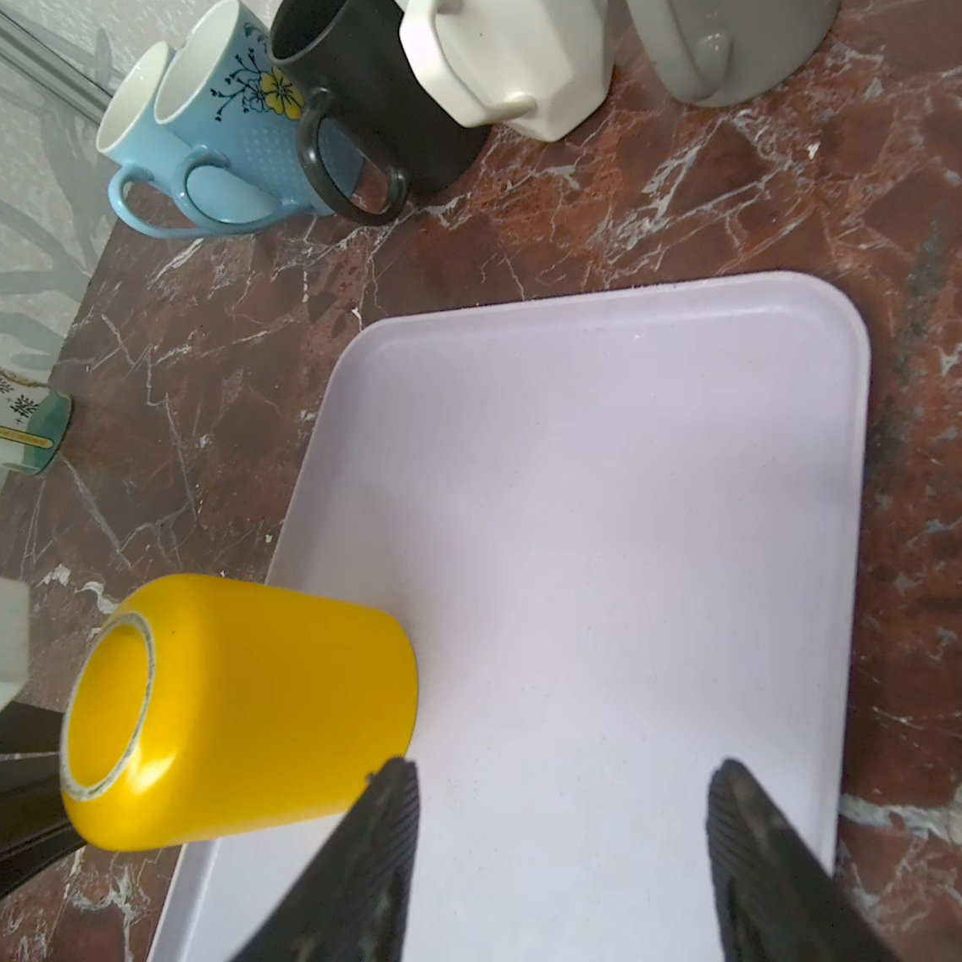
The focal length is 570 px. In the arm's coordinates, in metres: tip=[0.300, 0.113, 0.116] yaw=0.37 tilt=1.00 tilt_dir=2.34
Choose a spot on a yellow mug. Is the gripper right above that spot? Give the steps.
Yellow mug: at (245, 692)
Spot straight below the gripper: (723, 756)
Gap right in the picture: about -0.131 m
Gap up in the picture: about 0.019 m
Picture right, in the arm's axes = (cos(yaw), sin(yaw)) = (cos(0.37), sin(0.37)) = (0.932, 0.362)
Picture up, in the arm's axes = (-sin(yaw), cos(yaw)) = (-0.362, 0.932)
Move = gap right * picture right + gap up * picture up = -0.131 * (0.932, 0.362) + 0.019 * (-0.362, 0.932) = (-0.129, -0.030) m
New position = tip + move = (0.300, 0.113) + (-0.129, -0.030) = (0.171, 0.083) m
Length of the move = sqrt((-0.129)^2 + (-0.030)^2) = 0.132 m
Lined up (within 0.02 m)? 0.132 >= 0.02, so no
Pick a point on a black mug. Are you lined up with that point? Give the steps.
Black mug: at (335, 27)
Spot straight below the gripper: (723, 756)
Gap right in the picture: about -0.117 m
Gap up in the picture: about 0.290 m
Picture right, in the arm's axes = (cos(yaw), sin(yaw)) = (cos(0.37), sin(0.37)) = (0.932, 0.362)
Picture up, in the arm's axes = (-sin(yaw), cos(yaw)) = (-0.362, 0.932)
Move = gap right * picture right + gap up * picture up = -0.117 * (0.932, 0.362) + 0.290 * (-0.362, 0.932) = (-0.214, 0.228) m
New position = tip + move = (0.300, 0.113) + (-0.214, 0.228) = (0.086, 0.341) m
Length of the move = sqrt((-0.214)^2 + 0.228^2) = 0.313 m
Lined up (within 0.02 m)? 0.313 >= 0.02, so no
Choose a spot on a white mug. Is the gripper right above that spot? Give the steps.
White mug: at (510, 56)
Spot straight below the gripper: (723, 756)
Gap right in the picture: about -0.044 m
Gap up in the picture: about 0.264 m
Picture right, in the arm's axes = (cos(yaw), sin(yaw)) = (cos(0.37), sin(0.37)) = (0.932, 0.362)
Picture up, in the arm's axes = (-sin(yaw), cos(yaw)) = (-0.362, 0.932)
Move = gap right * picture right + gap up * picture up = -0.044 * (0.932, 0.362) + 0.264 * (-0.362, 0.932) = (-0.137, 0.230) m
New position = tip + move = (0.300, 0.113) + (-0.137, 0.230) = (0.163, 0.343) m
Length of the move = sqrt((-0.137)^2 + 0.230^2) = 0.268 m
Lined up (within 0.02 m)? 0.268 >= 0.02, so no
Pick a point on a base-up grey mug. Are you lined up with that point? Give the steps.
Base-up grey mug: at (731, 6)
Spot straight below the gripper: (723, 756)
Gap right in the picture: about 0.047 m
Gap up in the picture: about 0.242 m
Picture right, in the arm's axes = (cos(yaw), sin(yaw)) = (cos(0.37), sin(0.37)) = (0.932, 0.362)
Picture up, in the arm's axes = (-sin(yaw), cos(yaw)) = (-0.362, 0.932)
Move = gap right * picture right + gap up * picture up = 0.047 * (0.932, 0.362) + 0.242 * (-0.362, 0.932) = (-0.044, 0.243) m
New position = tip + move = (0.300, 0.113) + (-0.044, 0.243) = (0.256, 0.356) m
Length of the move = sqrt((-0.044)^2 + 0.243^2) = 0.247 m
Lined up (within 0.02 m)? 0.247 >= 0.02, so no
